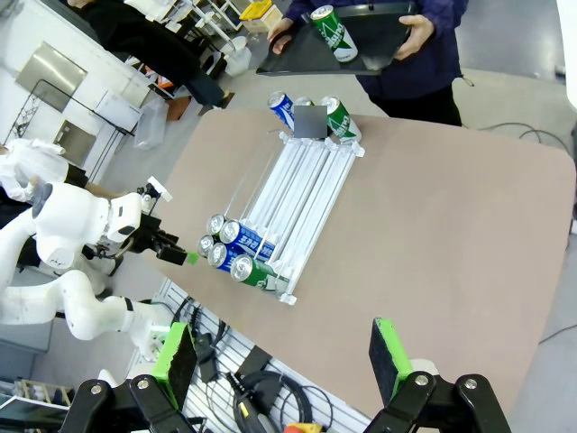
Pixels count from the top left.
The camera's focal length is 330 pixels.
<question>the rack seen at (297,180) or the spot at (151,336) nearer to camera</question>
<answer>rack seen at (297,180)</answer>
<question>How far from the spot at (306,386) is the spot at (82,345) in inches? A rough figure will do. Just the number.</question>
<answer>129</answer>
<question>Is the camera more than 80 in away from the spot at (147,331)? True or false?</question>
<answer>false</answer>
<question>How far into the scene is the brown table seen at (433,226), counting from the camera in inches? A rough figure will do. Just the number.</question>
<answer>23</answer>
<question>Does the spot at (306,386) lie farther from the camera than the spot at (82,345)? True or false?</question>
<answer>false</answer>
